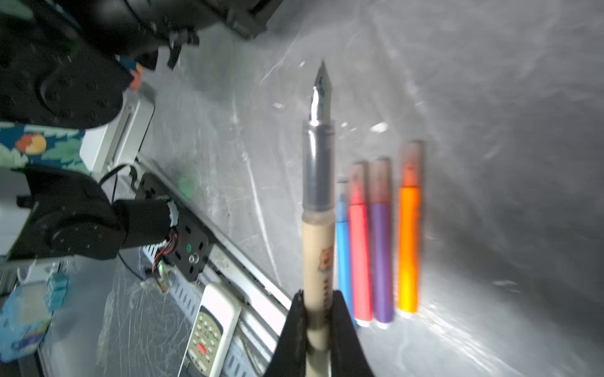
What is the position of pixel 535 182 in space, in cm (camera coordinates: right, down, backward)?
(15.6, 0.0, -15.0)

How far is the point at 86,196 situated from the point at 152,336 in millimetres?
230

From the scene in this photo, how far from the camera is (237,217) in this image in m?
0.28

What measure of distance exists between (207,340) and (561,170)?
0.36 metres

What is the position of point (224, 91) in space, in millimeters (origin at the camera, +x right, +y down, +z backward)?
(-134, -123, -305)

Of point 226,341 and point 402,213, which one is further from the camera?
point 226,341

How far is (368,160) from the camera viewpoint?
0.20 m

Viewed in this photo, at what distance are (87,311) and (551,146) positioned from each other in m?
0.74

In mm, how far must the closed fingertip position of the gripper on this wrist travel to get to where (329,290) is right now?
22

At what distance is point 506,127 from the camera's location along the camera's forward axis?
0.522ft

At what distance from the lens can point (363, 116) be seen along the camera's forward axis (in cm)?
20.9

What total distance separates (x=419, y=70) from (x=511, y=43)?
64 mm

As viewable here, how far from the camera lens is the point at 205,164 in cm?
31.3

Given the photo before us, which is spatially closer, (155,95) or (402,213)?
(402,213)

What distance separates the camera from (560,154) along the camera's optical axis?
5.71 inches

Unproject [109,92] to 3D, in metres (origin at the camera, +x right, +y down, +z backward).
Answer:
(-0.172, -0.070, -0.175)

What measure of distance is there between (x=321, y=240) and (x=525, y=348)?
0.608 feet

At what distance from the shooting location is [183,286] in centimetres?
30.5

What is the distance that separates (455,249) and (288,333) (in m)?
0.15

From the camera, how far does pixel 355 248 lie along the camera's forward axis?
0.19 m

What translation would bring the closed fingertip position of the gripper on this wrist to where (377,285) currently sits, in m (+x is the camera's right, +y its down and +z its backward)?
(0.053, 0.032, -0.084)

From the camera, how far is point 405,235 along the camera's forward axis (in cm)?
17.2

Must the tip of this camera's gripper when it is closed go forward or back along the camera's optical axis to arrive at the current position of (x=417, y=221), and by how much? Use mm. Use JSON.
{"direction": "forward", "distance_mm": 77}

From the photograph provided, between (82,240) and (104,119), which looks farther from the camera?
(82,240)

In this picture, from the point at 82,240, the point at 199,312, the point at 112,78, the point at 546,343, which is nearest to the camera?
the point at 546,343

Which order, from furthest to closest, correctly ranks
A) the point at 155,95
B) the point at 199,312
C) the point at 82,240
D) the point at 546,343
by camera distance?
the point at 155,95 > the point at 199,312 > the point at 82,240 > the point at 546,343

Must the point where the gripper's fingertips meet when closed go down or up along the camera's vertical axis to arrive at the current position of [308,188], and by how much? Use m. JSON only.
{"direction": "up", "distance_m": 0.048}
